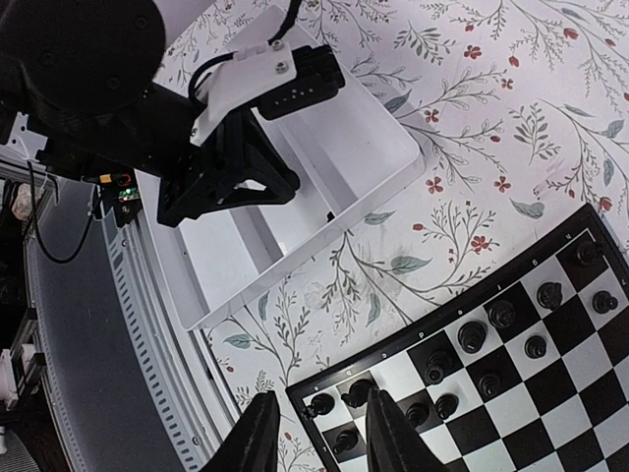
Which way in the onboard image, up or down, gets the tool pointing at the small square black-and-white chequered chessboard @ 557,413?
Down
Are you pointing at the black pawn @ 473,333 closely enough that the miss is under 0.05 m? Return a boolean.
False
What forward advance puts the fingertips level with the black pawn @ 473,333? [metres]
0.092 m
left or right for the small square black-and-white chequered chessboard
Right
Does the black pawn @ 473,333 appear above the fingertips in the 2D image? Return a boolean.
True
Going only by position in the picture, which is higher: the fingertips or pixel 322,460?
The fingertips
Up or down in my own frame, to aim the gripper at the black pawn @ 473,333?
Down
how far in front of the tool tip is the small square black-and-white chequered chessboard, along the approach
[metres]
0.035 m
